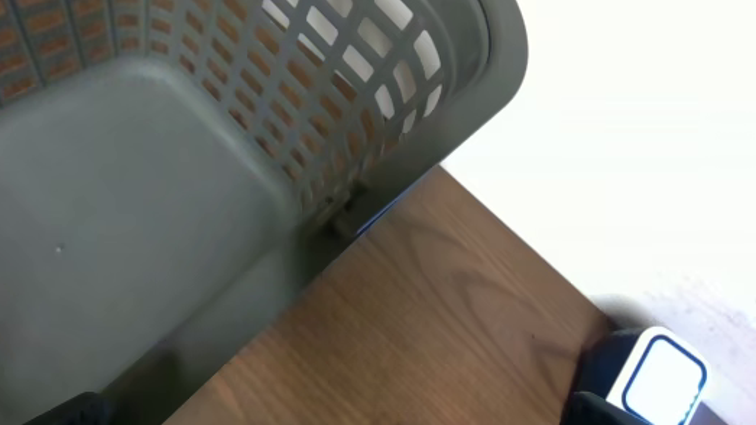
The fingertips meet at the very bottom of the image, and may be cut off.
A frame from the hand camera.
How far is the grey basket @ (127, 140) in front of your fingers, counting only the direction they point (millimetres)? Reply in plain English.
Moving straight along its axis, the tool tip reaches the level of the grey basket @ (127, 140) after 319mm.

How far left or right of the fingertips is the grey basket @ (127, 140) (millimetres)? Reply in plain English.
The left/right gap between the gripper fingers and the grey basket @ (127, 140) measures 169mm left.

